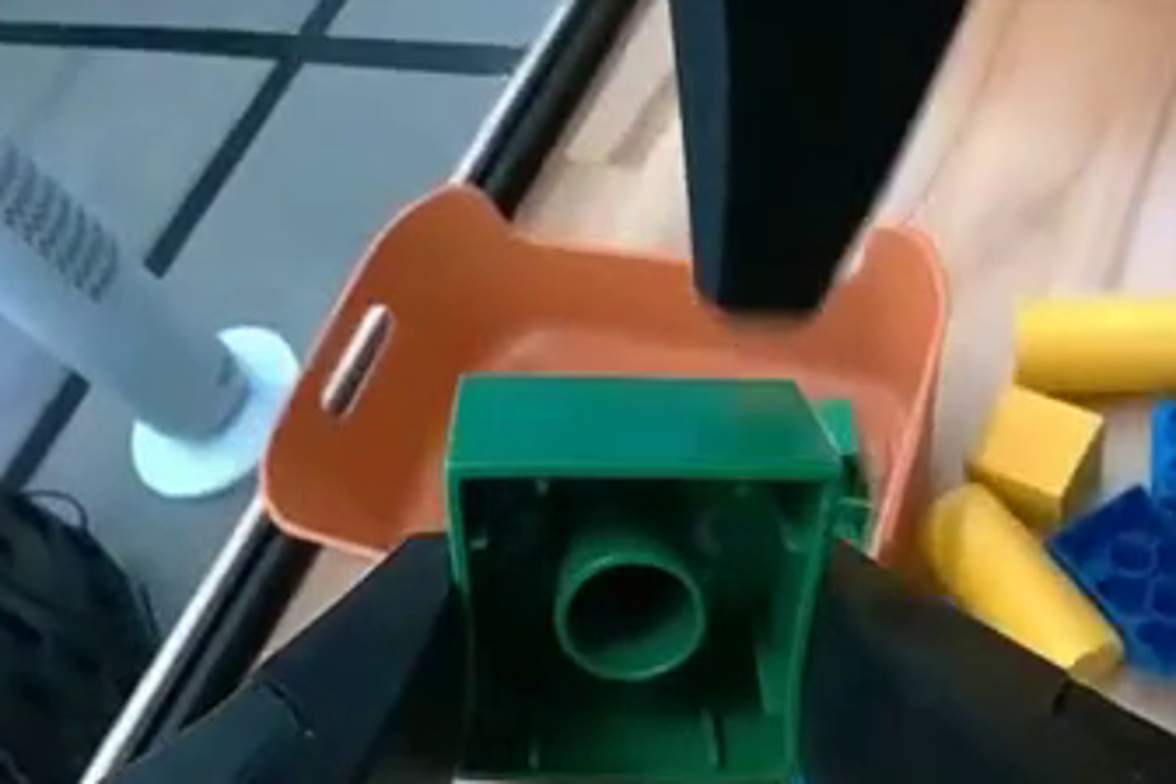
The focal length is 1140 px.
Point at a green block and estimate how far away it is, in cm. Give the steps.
Position in the image: (642, 491)
Edge pixels: (636, 783), (646, 378)
Size in the image = sqrt((646 - 636)^2 + (783 - 378)^2) = 405 px
Actual size: about 3.8 cm
Distance from the camera = focal length * actual size / size in the image = 1140 * 3.8 / 405 = 10.7 cm
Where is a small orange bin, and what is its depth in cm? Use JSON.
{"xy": [470, 299], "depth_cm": 44.7}
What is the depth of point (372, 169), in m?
2.01
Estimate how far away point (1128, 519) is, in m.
0.32
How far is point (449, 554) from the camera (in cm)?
9.8
